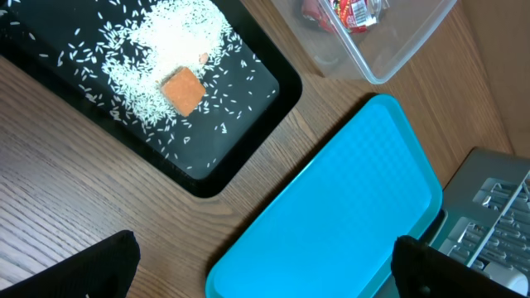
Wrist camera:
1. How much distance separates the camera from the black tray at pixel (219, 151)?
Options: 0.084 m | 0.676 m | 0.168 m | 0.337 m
0.337 m
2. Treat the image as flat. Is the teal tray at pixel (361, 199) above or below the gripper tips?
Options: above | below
above
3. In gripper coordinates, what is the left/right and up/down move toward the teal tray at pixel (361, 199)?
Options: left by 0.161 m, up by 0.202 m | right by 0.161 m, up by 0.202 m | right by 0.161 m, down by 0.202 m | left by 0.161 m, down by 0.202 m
right by 0.161 m, down by 0.202 m
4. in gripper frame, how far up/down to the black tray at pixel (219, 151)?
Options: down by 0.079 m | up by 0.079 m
down by 0.079 m
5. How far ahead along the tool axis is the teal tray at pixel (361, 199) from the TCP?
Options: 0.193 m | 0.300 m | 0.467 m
0.300 m
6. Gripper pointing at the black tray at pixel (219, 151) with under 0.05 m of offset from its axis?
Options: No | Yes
No
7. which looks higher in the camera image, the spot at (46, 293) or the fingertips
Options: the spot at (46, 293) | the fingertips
the fingertips
